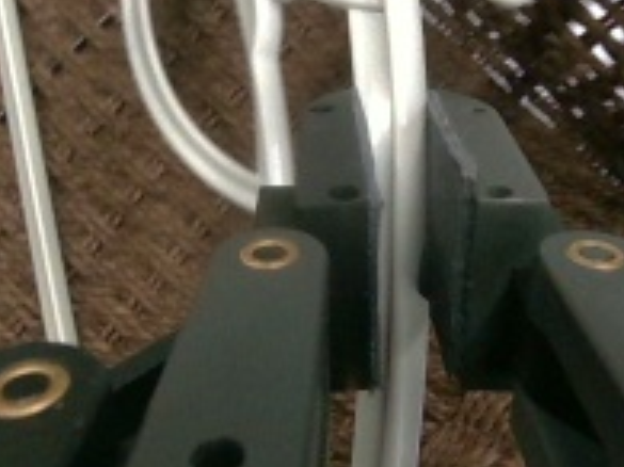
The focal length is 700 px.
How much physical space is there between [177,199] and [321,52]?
76mm

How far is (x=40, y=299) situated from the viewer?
23.6 centimetres

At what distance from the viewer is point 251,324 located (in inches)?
2.72

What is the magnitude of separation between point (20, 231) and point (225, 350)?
195 mm

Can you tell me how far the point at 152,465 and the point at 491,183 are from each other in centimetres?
5.4

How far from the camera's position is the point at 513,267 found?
0.086 meters

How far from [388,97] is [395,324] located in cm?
3.6

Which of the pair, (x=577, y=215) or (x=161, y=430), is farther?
(x=577, y=215)

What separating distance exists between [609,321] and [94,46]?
0.732 ft

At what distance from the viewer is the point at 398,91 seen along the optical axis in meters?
0.109

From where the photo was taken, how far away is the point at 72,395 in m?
0.065

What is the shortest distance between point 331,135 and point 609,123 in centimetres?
17.3

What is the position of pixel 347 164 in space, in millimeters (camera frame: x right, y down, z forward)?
(5, -9, 95)

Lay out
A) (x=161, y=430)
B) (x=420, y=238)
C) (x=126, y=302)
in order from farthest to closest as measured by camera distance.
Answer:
(x=126, y=302) > (x=420, y=238) > (x=161, y=430)

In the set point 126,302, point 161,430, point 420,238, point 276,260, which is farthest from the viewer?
point 126,302

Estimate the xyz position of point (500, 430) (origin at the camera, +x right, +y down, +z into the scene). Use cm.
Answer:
(5.6, 5.8, 20.4)

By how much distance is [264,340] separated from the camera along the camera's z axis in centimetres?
6.7

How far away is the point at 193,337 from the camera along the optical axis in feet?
0.222

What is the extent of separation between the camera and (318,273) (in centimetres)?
7.7

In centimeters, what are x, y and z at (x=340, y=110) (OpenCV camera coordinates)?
(0.5, -2.0, 11.0)

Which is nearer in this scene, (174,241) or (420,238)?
(420,238)

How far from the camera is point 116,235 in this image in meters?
0.242

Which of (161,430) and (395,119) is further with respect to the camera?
(395,119)
